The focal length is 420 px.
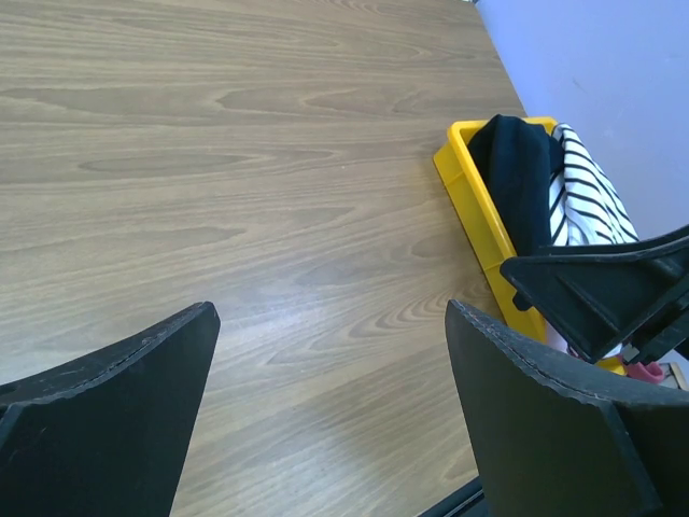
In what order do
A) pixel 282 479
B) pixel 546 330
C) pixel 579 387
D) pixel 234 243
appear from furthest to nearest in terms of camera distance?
1. pixel 546 330
2. pixel 234 243
3. pixel 282 479
4. pixel 579 387

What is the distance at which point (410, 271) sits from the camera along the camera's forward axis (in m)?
0.498

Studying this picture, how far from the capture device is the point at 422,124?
597 mm

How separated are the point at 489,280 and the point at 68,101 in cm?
49.9

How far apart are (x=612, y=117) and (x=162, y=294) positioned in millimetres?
712

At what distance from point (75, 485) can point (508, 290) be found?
517 millimetres

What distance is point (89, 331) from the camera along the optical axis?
32.7 centimetres

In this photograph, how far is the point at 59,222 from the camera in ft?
1.119

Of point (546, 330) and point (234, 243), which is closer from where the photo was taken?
point (234, 243)

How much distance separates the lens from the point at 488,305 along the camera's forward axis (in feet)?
1.771

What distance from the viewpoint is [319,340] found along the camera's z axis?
0.415 metres

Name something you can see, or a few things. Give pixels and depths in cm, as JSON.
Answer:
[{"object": "dark cloth", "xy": [517, 178], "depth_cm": 51.4}, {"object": "bin", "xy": [464, 178], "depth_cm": 53.5}]

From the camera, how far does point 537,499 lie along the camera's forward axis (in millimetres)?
83

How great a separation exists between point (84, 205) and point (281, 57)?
29.5 cm

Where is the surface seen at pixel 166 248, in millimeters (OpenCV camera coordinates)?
(-162, -15, 375)

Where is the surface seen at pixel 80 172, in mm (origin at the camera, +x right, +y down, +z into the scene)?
(-231, -79, 361)

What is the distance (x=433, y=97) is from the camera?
62.9cm

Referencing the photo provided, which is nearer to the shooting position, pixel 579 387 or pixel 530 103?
pixel 579 387
